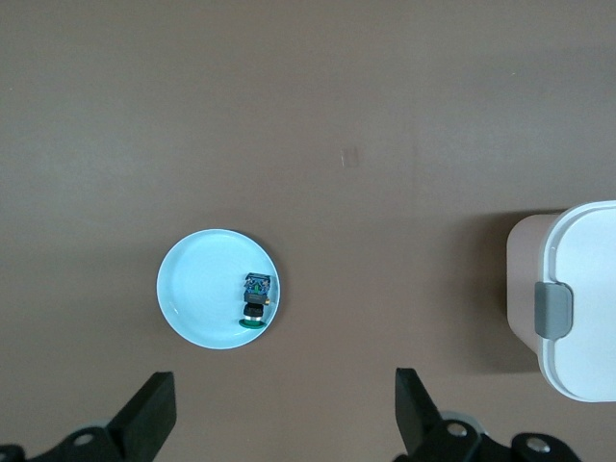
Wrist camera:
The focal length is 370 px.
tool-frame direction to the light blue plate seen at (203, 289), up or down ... Down
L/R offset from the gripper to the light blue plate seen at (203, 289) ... Left 15.6 cm
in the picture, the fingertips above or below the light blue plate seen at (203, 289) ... Below
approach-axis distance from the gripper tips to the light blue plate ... 40.6 cm
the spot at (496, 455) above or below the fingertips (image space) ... Below
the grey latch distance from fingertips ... 37.9 cm
